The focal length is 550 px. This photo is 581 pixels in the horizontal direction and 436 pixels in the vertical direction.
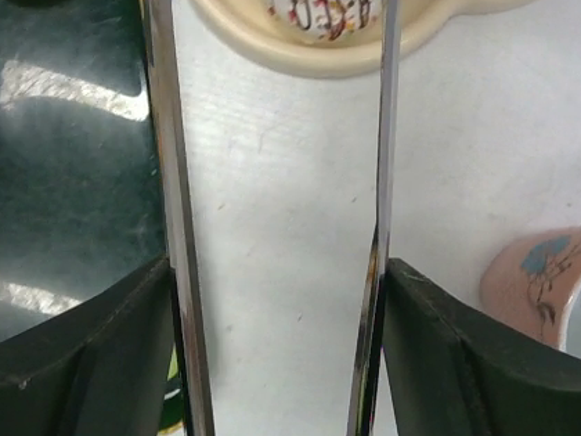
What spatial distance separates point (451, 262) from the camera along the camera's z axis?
11.59 inches

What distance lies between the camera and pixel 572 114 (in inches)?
11.55

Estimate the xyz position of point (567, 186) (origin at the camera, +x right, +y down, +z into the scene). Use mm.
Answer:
(151, -17, 296)

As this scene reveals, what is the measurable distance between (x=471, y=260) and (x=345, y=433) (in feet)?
0.38

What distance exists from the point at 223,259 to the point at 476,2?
0.19 metres

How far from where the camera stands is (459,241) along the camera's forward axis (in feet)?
0.96

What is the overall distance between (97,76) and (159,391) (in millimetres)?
198

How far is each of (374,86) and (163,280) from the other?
19.4 cm

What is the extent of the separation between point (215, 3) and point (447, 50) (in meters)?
0.12

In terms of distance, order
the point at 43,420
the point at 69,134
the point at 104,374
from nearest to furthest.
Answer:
the point at 43,420, the point at 104,374, the point at 69,134

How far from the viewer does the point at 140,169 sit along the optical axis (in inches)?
10.95

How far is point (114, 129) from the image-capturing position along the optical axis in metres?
0.28

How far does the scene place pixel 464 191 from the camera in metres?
0.29

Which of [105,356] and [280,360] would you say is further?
[280,360]

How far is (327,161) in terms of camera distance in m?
0.29

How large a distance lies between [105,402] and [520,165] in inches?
10.37

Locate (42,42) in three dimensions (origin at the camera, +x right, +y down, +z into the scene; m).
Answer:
(-0.126, -0.089, 0.271)

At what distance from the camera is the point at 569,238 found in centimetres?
22.1

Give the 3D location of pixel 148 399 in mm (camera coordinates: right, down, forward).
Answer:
(-30, 38, 115)

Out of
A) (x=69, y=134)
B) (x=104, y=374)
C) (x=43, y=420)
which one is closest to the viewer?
(x=43, y=420)

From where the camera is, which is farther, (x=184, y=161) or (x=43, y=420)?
(x=184, y=161)

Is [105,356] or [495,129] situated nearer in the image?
[105,356]

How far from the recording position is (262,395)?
0.959 ft
